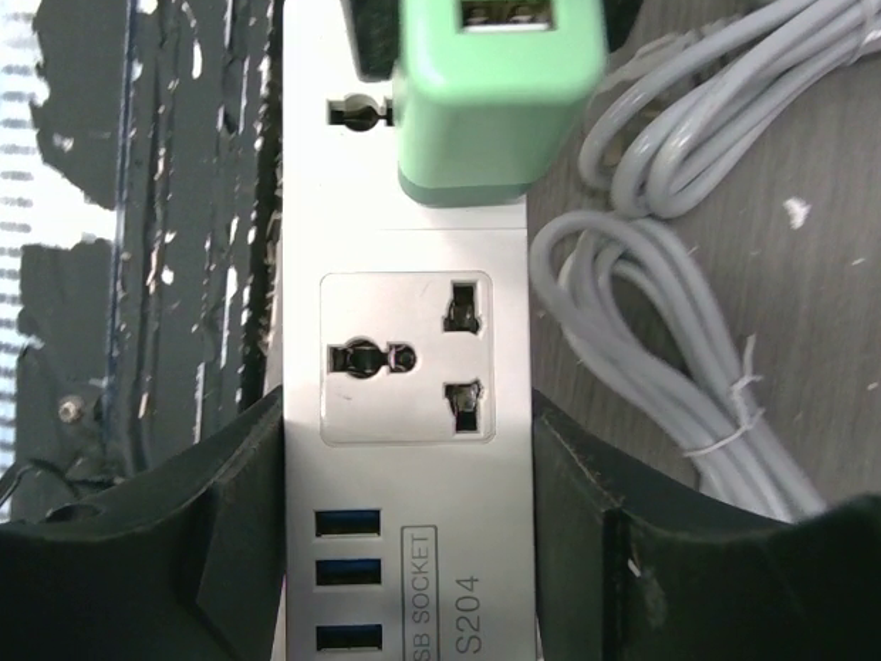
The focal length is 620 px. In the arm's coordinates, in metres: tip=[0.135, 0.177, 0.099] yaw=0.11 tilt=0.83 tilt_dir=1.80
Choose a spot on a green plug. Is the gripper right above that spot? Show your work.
Green plug: at (503, 36)
Spot straight below the gripper: (406, 401)
Error right in the picture ≈ 0.022 m
Error up in the picture ≈ 0.056 m
Picture right, in the arm's axes = (cos(yaw), sin(yaw)) = (cos(0.11), sin(0.11)) = (0.994, 0.110)
Picture up, in the arm's axes = (-sin(yaw), cos(yaw)) = (-0.110, 0.994)
Move = error right × picture right + error up × picture up = 0.022 × (0.994, 0.110) + 0.056 × (-0.110, 0.994) = (0.016, 0.058) m
Target = tip + move = (0.135, 0.177) + (0.016, 0.058) = (0.151, 0.235) m
Length of the move = √(0.016² + 0.058²) = 0.060 m
Lined up (within 0.02 m)? 0.060 ≥ 0.02, so no
